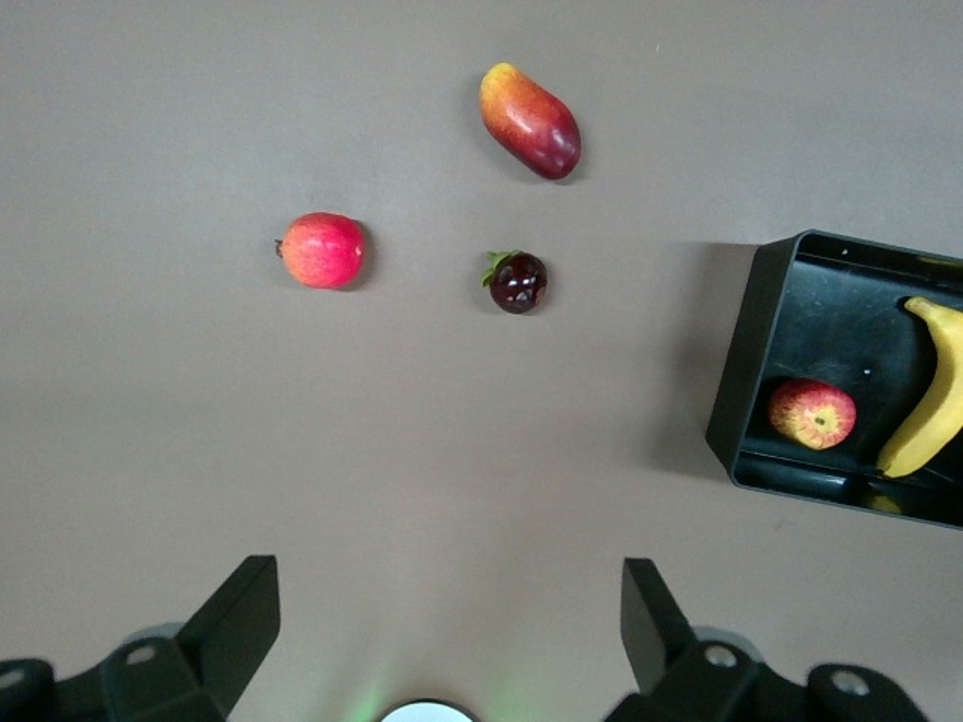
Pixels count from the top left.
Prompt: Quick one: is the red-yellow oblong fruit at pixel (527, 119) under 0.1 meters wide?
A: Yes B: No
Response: A: Yes

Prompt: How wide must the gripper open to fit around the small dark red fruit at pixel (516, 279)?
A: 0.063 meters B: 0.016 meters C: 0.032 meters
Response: A: 0.063 meters

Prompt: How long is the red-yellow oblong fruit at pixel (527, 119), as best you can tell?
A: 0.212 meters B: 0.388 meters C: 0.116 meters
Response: C: 0.116 meters

